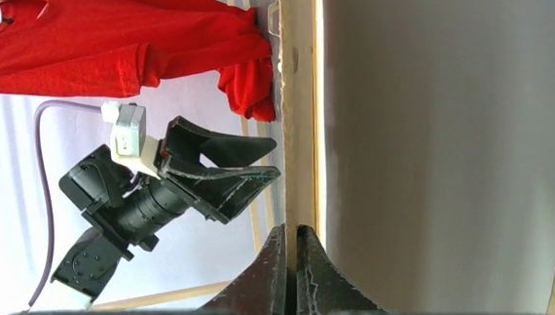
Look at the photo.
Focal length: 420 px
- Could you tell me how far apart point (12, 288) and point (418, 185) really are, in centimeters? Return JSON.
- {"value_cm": 85.1}
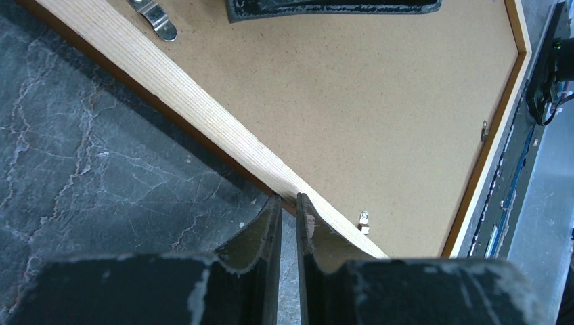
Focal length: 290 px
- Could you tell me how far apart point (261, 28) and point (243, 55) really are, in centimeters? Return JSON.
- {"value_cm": 1.7}
